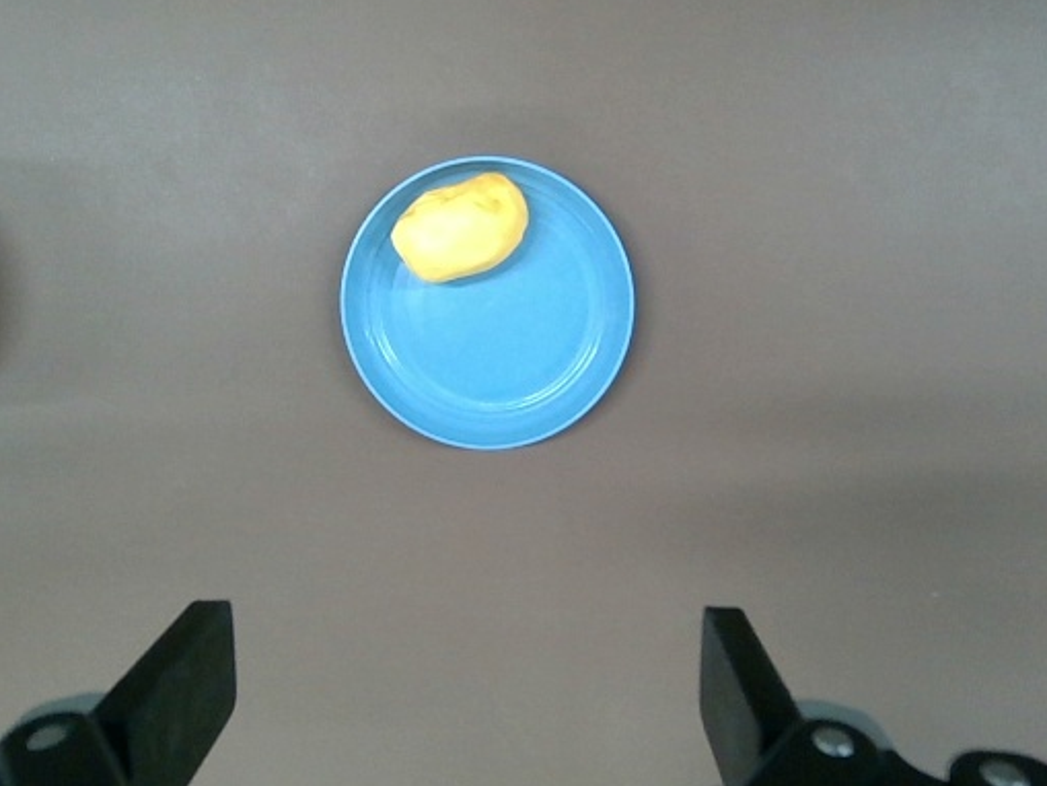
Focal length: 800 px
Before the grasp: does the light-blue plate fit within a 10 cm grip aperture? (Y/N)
N
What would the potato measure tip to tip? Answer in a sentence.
I'd guess 8.9 cm.
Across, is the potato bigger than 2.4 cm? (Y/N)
Y
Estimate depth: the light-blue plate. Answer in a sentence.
The light-blue plate sits about 56.0 cm away.
